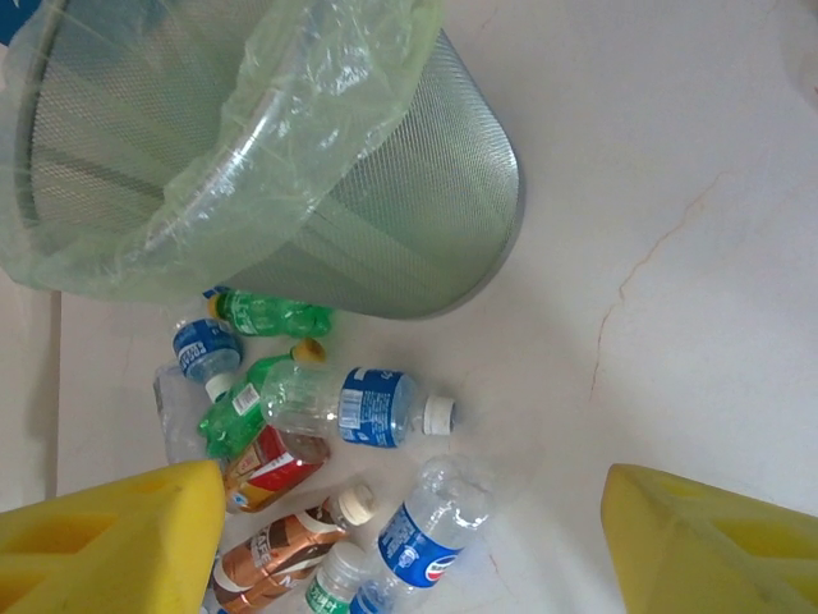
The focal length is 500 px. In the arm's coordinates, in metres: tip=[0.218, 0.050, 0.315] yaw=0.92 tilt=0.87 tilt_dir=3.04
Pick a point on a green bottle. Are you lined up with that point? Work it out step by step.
Green bottle: at (253, 314)
Going straight down, the gripper lands at: (640, 448)
Gap right in the image ≈ -0.335 m
Gap up in the image ≈ 0.122 m
Image right, in the arm's axes = (cos(yaw), sin(yaw)) = (cos(0.92), sin(0.92)) = (0.606, 0.796)
Image up, in the arm's axes = (-sin(yaw), cos(yaw)) = (-0.796, 0.606)
Move = gap right · image right + gap up · image up = -0.335 · (0.606, 0.796) + 0.122 · (-0.796, 0.606) = (-0.300, -0.193) m
Goal = tip + move = (0.218, 0.050) + (-0.300, -0.193) = (-0.082, -0.143) m
Distance to move = √((-0.300)² + (-0.193)²) = 0.357 m
Lined up (within 0.02 m)? 0.357 ≥ 0.02, so no
